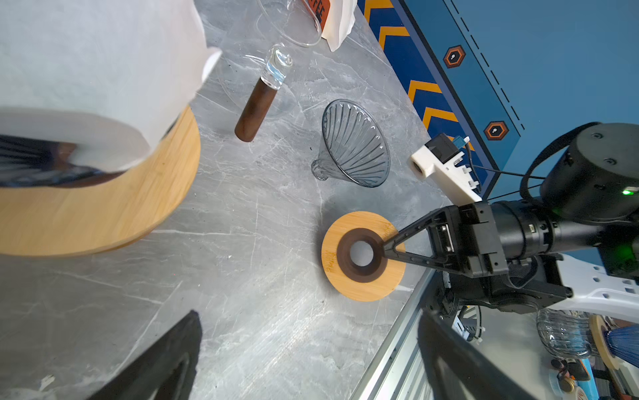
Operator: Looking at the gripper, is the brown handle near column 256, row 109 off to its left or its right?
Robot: Compared with the jaws, the brown handle near column 256, row 109 is off to the left.
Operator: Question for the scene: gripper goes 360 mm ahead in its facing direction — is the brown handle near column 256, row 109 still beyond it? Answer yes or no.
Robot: no
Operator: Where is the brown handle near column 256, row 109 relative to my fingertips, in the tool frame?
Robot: The TCP reaches the brown handle near column 256, row 109 after a tool-frame translation of 52 mm to the left, 59 mm up and 178 mm forward.
